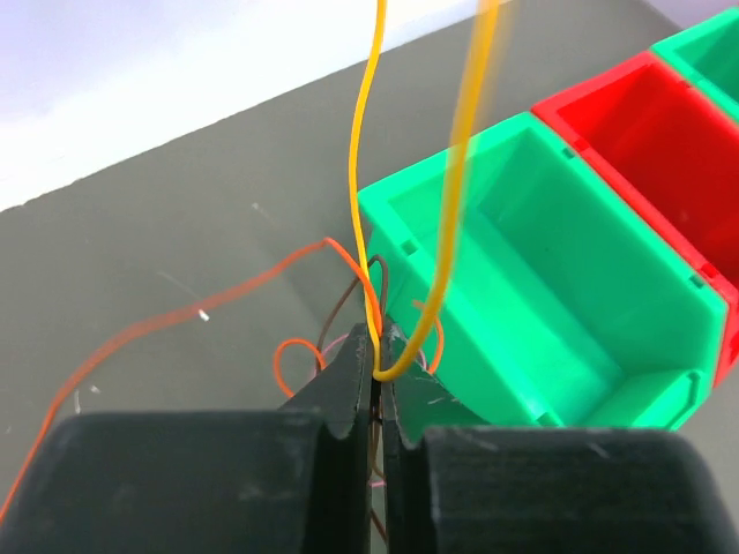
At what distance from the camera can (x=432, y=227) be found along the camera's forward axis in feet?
0.919

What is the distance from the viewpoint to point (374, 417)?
0.091m

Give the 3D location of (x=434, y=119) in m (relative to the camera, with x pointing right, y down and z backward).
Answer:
(0.045, -0.121, -0.345)

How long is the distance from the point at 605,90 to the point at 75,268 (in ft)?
1.082

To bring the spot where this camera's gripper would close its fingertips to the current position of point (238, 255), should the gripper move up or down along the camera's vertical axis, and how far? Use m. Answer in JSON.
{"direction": "up", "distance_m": 0.032}

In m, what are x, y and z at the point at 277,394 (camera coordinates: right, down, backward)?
(-0.051, 0.061, -0.235)

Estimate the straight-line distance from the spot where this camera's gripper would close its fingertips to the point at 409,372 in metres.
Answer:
0.050

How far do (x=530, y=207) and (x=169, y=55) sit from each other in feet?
0.823

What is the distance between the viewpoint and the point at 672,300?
0.224 meters

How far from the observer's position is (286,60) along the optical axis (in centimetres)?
35.2

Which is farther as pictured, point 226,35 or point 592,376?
point 226,35

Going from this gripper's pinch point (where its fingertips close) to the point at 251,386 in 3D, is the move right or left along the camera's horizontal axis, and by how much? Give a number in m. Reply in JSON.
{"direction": "left", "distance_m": 0.066}

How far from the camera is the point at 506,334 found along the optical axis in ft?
0.890

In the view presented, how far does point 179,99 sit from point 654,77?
12.63 inches

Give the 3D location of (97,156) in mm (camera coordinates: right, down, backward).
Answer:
(-178, -78, -286)

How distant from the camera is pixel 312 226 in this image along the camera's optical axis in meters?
0.284

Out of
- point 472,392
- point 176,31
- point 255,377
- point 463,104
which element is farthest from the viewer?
point 463,104

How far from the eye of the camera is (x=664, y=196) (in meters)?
0.322

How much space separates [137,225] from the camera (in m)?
0.264

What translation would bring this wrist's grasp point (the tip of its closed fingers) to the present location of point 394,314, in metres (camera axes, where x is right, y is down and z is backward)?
(0.009, 0.001, -0.096)

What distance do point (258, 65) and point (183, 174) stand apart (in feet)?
0.377

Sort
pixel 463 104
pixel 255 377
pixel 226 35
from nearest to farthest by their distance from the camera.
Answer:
pixel 255 377 < pixel 226 35 < pixel 463 104

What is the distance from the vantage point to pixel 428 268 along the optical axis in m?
0.193

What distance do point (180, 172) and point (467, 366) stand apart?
0.213m

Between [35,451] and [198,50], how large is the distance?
25.6 centimetres

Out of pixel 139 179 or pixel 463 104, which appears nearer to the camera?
pixel 139 179

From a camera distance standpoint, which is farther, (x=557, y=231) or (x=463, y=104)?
(x=463, y=104)
